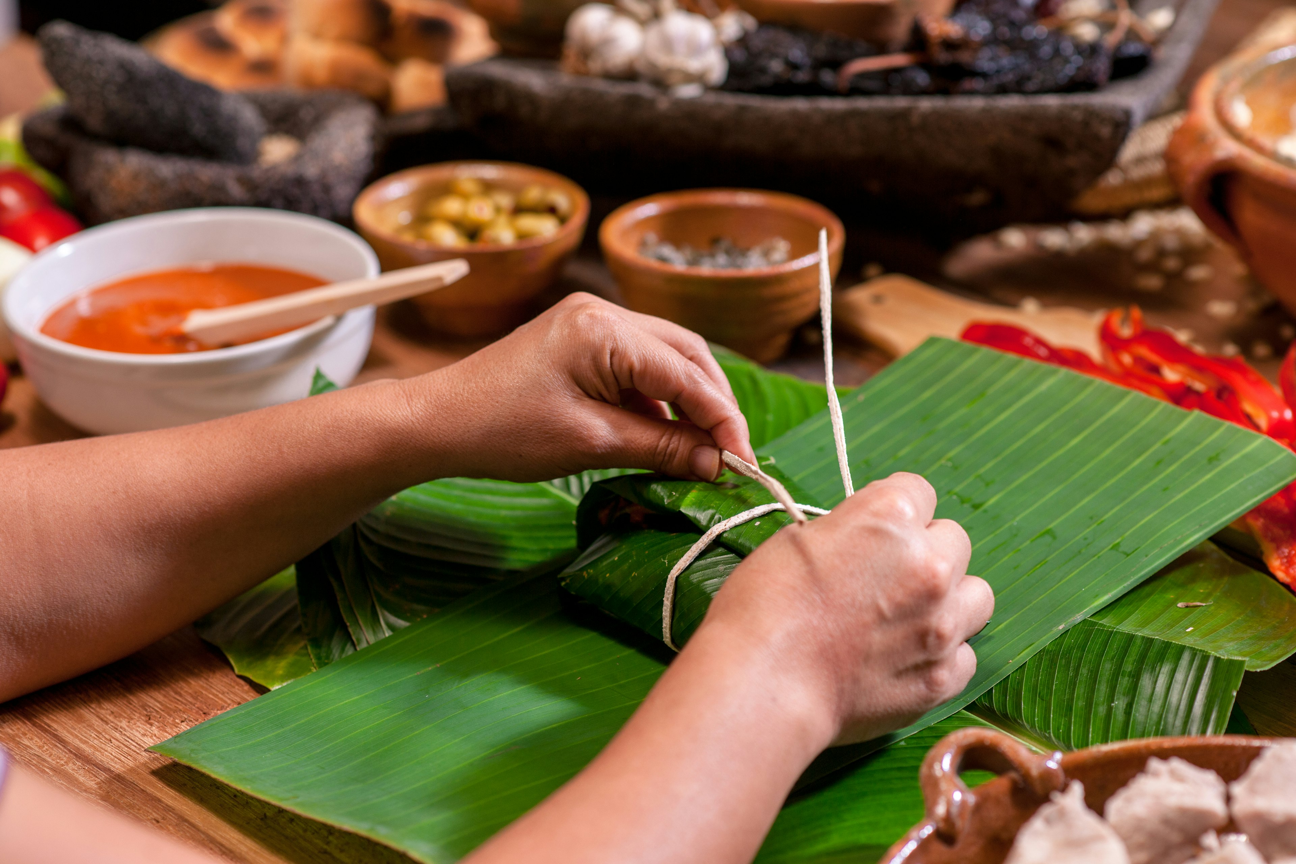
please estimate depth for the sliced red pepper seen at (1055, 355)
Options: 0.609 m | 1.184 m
0.609 m
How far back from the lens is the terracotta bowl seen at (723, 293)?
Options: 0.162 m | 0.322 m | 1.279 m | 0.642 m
0.642 m
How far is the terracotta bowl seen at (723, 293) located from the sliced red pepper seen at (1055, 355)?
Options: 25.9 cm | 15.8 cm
15.8 cm
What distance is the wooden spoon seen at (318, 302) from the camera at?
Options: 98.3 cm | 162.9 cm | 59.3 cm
59.3 cm
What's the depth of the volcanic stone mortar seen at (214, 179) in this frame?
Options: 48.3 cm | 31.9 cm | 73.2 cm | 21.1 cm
73.2 cm
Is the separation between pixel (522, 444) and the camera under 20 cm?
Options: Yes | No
No
